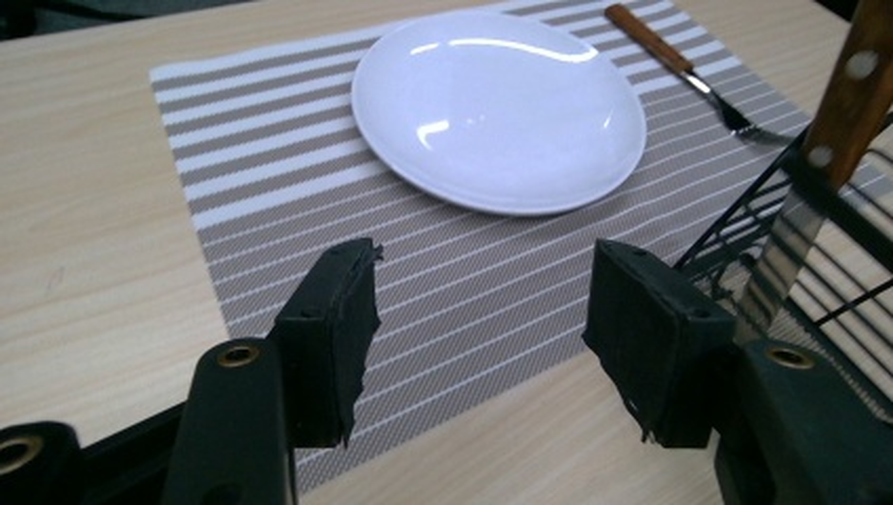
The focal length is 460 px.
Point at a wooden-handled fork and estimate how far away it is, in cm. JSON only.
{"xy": [683, 70], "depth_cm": 36.7}
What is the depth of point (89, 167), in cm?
27.0
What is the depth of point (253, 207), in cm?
26.5
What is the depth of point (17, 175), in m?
0.262
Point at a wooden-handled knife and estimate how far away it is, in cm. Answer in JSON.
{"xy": [832, 137], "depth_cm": 12.6}
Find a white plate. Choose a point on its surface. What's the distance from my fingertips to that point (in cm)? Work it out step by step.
Where the fingertips would meet: pixel (485, 283), depth ≈ 11.4 cm
White plate: pixel (500, 108), depth ≈ 32.5 cm
Forward = object depth - fingertip depth = 32.5 - 11.4 = 21.1 cm
Right of the fingertips ≈ 2.8 cm
Down from the fingertips ≈ -11.0 cm
Straight-line distance = √(forward² + right² + down²) = √(21.1² + 2.8² + (-11.0)²) = 24.0 cm
